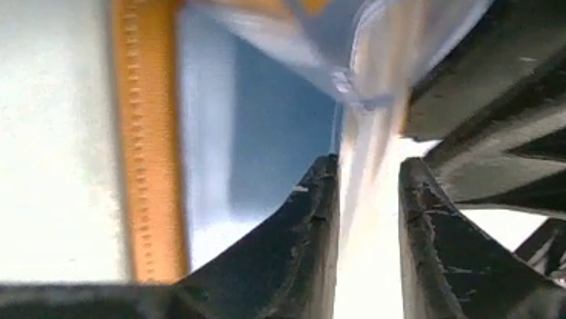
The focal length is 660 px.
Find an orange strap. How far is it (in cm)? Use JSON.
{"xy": [145, 8], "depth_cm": 13.6}
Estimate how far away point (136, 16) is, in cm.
13.5
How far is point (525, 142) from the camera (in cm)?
16.9
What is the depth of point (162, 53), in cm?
14.4
